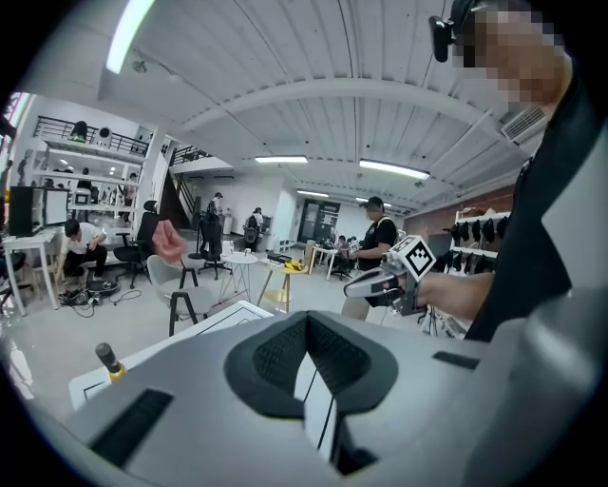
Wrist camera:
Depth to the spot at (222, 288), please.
about 207.0 centimeters
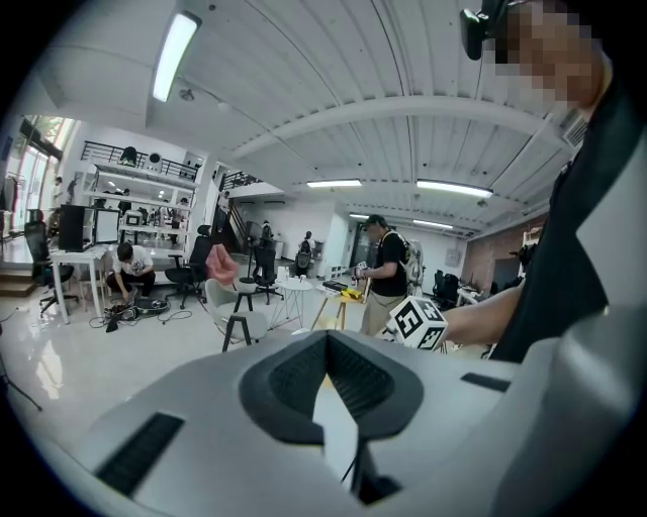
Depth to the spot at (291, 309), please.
about 259.0 centimeters
